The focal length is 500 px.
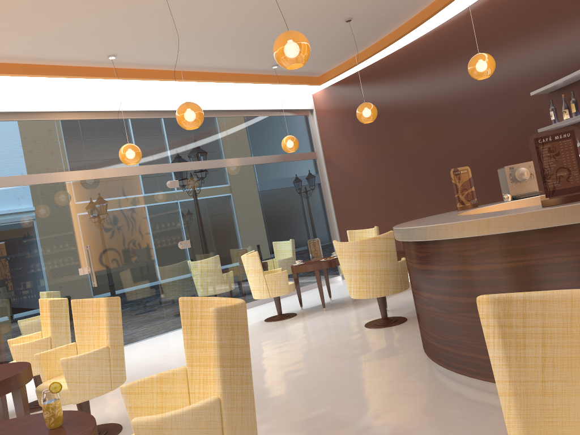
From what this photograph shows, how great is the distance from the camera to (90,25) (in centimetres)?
583

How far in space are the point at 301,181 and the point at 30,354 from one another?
240 inches

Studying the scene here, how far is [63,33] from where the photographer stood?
5.89 m

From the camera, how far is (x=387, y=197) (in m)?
9.01

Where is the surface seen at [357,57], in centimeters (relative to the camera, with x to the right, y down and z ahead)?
(118, -281, 883)

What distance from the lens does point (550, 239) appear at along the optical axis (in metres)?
2.71

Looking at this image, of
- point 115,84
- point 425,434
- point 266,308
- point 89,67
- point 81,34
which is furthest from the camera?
point 266,308

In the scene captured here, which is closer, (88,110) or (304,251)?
(88,110)

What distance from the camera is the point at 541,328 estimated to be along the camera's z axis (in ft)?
3.88

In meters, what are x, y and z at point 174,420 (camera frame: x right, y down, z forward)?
(-0.43, 0.75, 1.85)

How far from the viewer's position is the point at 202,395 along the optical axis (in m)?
2.49

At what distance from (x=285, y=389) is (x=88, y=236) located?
176 inches

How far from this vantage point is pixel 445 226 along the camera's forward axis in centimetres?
314

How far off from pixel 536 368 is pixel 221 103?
821 centimetres

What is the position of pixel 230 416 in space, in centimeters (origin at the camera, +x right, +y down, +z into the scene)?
(-23, 78, 197)

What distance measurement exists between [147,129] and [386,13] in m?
4.04

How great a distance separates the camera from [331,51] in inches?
331

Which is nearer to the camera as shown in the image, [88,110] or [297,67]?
[297,67]

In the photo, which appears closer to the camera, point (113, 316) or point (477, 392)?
point (477, 392)

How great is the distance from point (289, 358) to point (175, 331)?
3.45m

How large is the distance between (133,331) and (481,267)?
5802 mm

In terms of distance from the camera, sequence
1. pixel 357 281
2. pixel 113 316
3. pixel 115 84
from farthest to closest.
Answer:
pixel 115 84, pixel 357 281, pixel 113 316

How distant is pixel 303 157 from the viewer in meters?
9.93
